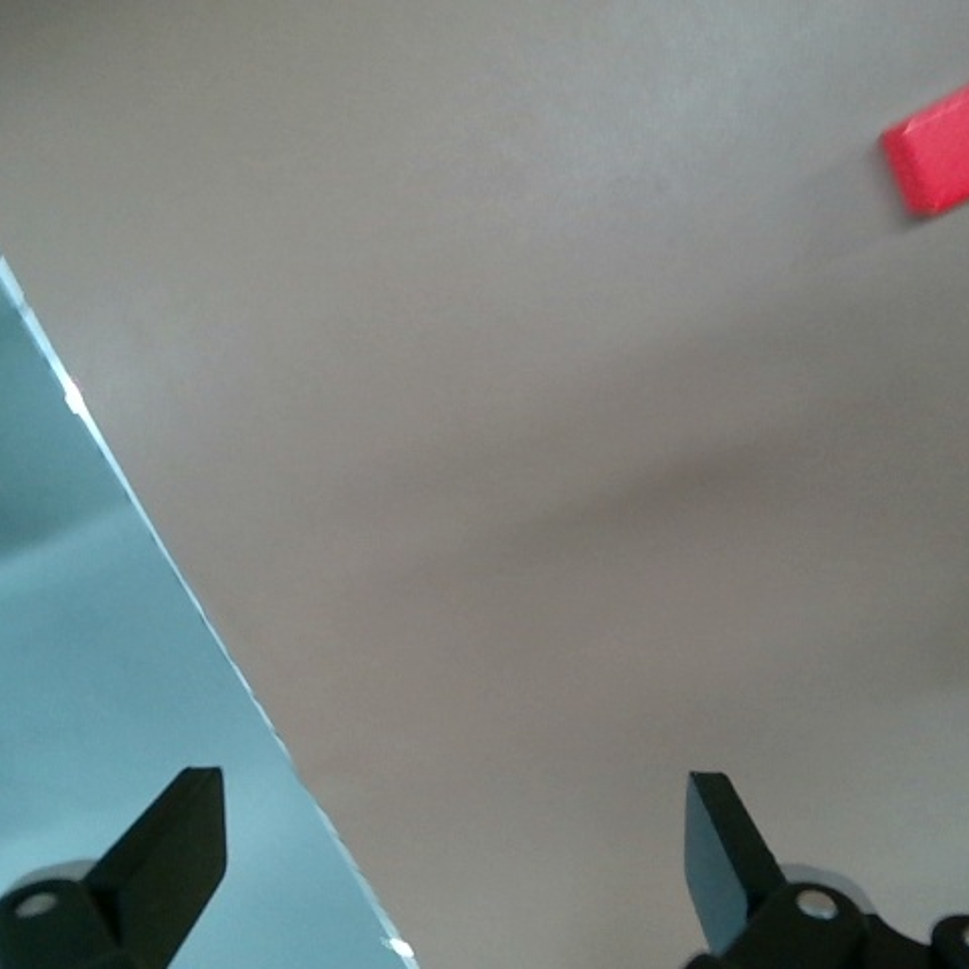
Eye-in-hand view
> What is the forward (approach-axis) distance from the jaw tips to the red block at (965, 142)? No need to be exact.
To be level with the red block at (965, 142), the gripper must still advance 0.24 meters.
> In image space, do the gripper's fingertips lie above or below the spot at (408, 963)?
In the 2D image, the gripper's fingertips are above the spot at (408, 963).
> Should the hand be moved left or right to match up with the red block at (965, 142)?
In the photo, the red block at (965, 142) is found to the right of the gripper.
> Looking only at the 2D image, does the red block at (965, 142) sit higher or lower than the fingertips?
In the 2D image, the red block at (965, 142) appears higher than the fingertips.
